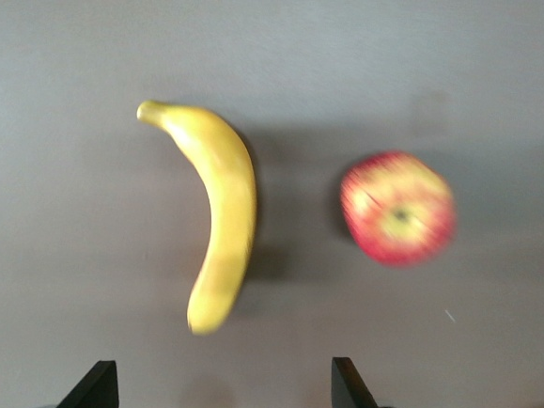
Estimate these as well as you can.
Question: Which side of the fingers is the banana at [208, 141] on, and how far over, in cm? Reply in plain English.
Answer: The left/right displacement of the banana at [208, 141] relative to the tool tip is 1.8 centimetres left.

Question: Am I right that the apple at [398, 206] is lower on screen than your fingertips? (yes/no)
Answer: No.

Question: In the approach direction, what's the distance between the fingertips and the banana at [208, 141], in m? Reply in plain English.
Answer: The axial distance from the jaws to the banana at [208, 141] is 0.095 metres.

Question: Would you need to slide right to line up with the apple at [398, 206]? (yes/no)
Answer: yes

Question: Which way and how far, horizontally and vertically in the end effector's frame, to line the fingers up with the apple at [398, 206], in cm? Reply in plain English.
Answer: The alignment correction needed for the apple at [398, 206] in the gripper's own frame is 10.1 centimetres right and 7.1 centimetres up.

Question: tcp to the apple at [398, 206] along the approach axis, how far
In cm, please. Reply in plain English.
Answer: Along where the gripper points, the separation between its tips and the apple at [398, 206] is 6.4 centimetres.

